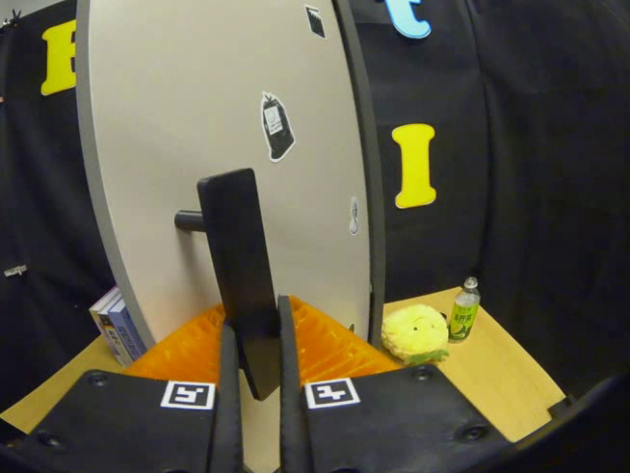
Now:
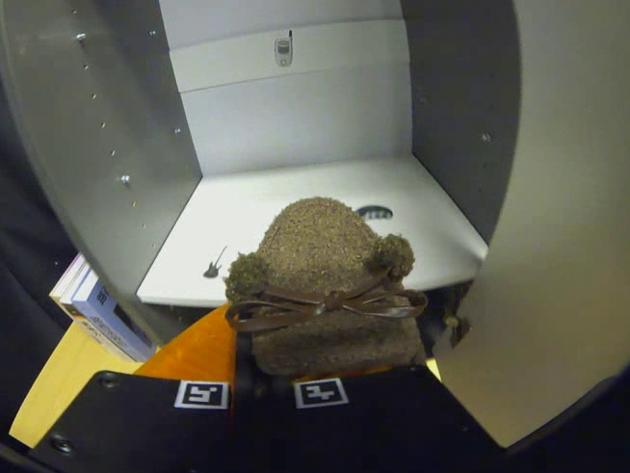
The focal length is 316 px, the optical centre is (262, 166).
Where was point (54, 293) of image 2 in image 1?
[91, 309]
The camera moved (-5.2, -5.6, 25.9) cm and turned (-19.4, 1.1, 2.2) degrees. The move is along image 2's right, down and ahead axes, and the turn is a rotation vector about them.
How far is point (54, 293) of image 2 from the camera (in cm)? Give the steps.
In image 1: (91, 309)
Lens distortion: too large to triangulate
Estimated depth ≈ 37.8 cm
